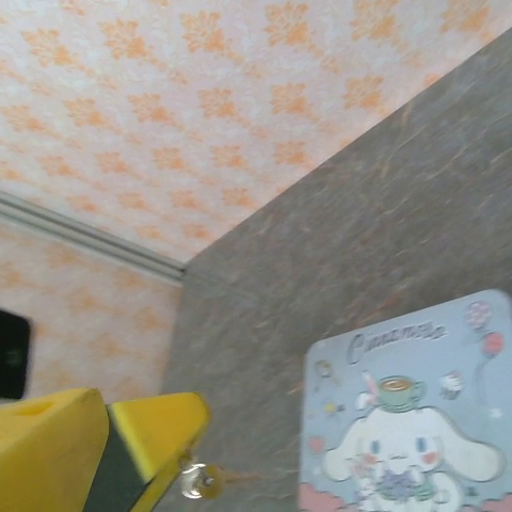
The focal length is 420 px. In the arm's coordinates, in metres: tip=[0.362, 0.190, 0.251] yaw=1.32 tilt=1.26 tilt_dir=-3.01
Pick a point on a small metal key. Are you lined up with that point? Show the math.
Small metal key: at (197, 481)
Where the gripper would land if lowered straight down: right of the image
Gap right in the image ≈ -0.130 m
Gap up in the image ≈ 0.002 m
Image right, in the arm's axes = (cos(yaw), sin(yaw)) = (cos(1.32), sin(1.32)) = (0.248, 0.969)
Image up, in the arm's axes = (-sin(yaw), cos(yaw)) = (-0.969, 0.248)
Move = gap right * image right + gap up * image up = -0.130 * (0.248, 0.969) + 0.002 * (-0.969, 0.248) = (-0.034, -0.125) m
Target = tip + move = (0.362, 0.190) + (-0.034, -0.125) = (0.328, 0.065) m
Distance to move = sqrt((-0.034)^2 + (-0.125)^2) = 0.130 m
Lined up (within 0.02 m)? 0.130 >= 0.02, so no
